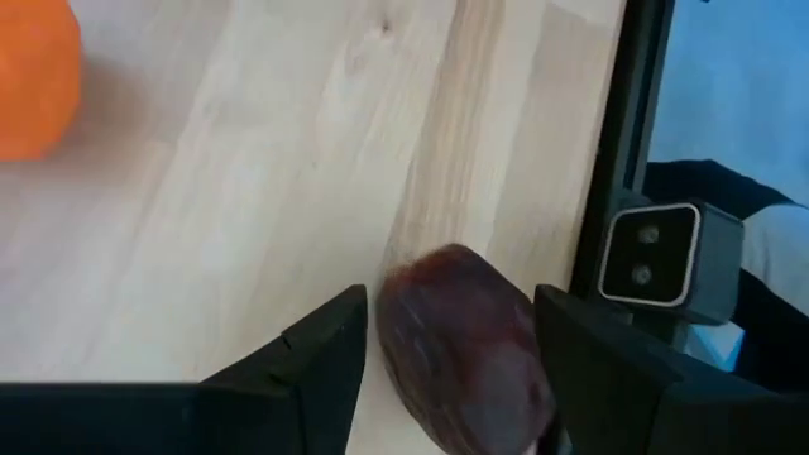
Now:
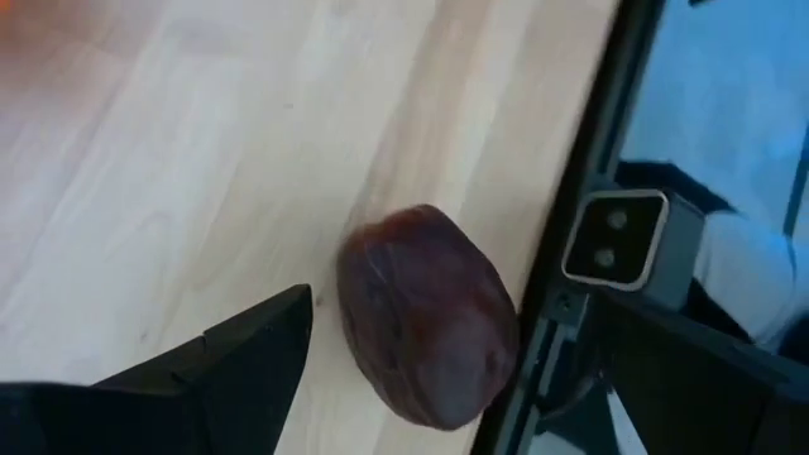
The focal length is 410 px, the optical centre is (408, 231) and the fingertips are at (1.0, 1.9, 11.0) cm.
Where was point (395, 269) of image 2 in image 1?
[429, 312]
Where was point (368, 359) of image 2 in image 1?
[414, 401]
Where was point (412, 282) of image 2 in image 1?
[447, 323]
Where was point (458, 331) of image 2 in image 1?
[497, 367]
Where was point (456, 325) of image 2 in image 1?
[495, 361]
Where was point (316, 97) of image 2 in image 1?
[339, 154]
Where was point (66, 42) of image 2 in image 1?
[119, 136]
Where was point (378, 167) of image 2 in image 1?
[405, 209]
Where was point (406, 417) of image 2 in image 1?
[455, 454]
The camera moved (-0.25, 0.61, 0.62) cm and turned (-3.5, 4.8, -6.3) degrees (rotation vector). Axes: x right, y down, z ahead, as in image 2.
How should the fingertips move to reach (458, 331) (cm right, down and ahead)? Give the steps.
In image 1: (497, 367)
Lens distortion: small
Corrected for the turn = (497, 367) rotated by (3.5, -4.8, 6.3) degrees = (447, 345)
Disparity in y = 345 - 331 = 14 px
Pixels from centre = 345 - 231 = 114 px
Depth = (focal length · move down - pixels from centre · move ahead) / disparity = (410 · 0.61 - 114 · 0.62) / 14 = (250.1 - 70.68) / 14 = 179.42 / 14 = 12.8 cm
Right of the camera = (x - centre x) · depth / focal length = (458 - 408) · 12.8 / 410 = 1.6 cm
Down from the camera = (y - centre y) · depth / focal length = (331 - 231) · 12.8 / 410 = 3.1 cm
Offset = (right, down, depth) - fingertips = (1.6, 3.1, 12.8) - (1.0, 1.9, 11.0) = (0.6, 1.2, 1.8) cm
Between the fingers? no
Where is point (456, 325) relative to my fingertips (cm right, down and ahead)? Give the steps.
In image 1: (495, 361)
Lens distortion: small
Corrected for the turn = (495, 361) rotated by (3.5, -4.8, 6.3) degrees = (446, 339)
Disparity in y = 339 - 325 = 14 px
Pixels from centre = 339 - 231 = 108 px
Depth = (focal length · move down - pixels from centre · move ahead) / disparity = (410 · 0.61 - 108 · 0.62) / 14 = (250.1 - 66.96) / 14 = 183.14 / 14 = 13.1 cm
Right of the camera = (x - centre x) · depth / focal length = (456 - 408) · 13.1 / 410 = 1.5 cm
Down from the camera = (y - centre y) · depth / focal length = (325 - 231) · 13.1 / 410 = 3.0 cm
Offset = (right, down, depth) - fingertips = (1.5, 3.0, 13.1) - (1.0, 1.9, 11.0) = (0.5, 1.1, 2.1) cm
Between the fingers? no
